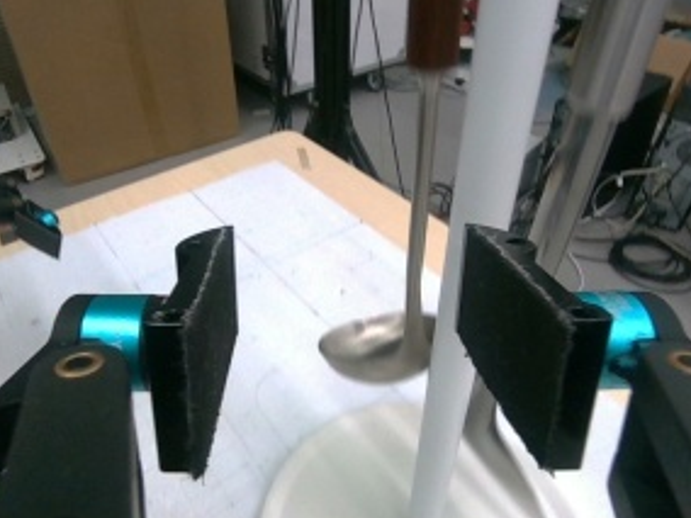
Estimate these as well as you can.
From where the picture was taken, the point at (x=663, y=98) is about 174.2 cm away.
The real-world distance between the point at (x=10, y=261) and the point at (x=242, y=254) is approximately 26.8 cm.
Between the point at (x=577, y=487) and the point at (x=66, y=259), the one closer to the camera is the point at (x=577, y=487).
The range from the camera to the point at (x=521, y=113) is 15.1 cm.
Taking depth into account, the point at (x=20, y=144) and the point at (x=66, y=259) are 176.4 cm apart.
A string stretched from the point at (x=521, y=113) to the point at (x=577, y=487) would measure 32.0 cm.
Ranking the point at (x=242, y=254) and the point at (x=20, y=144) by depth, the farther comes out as the point at (x=20, y=144).
